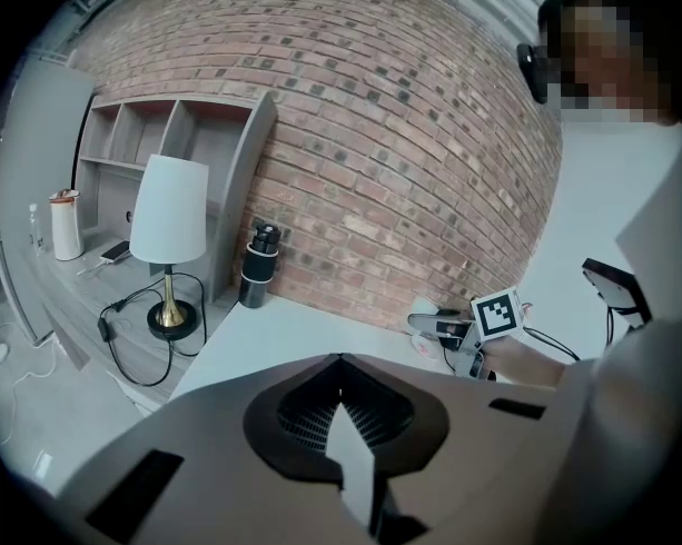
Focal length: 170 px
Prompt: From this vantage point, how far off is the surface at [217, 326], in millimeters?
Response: 382 millimeters

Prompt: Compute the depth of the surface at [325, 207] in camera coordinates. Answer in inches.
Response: 19.9 inches

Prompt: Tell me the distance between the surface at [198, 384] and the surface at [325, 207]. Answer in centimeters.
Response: 55.0 centimeters

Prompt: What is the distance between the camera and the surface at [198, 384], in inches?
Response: 8.8 inches

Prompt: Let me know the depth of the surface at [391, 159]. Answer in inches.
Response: 18.2 inches

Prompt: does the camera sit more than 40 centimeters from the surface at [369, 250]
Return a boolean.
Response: True

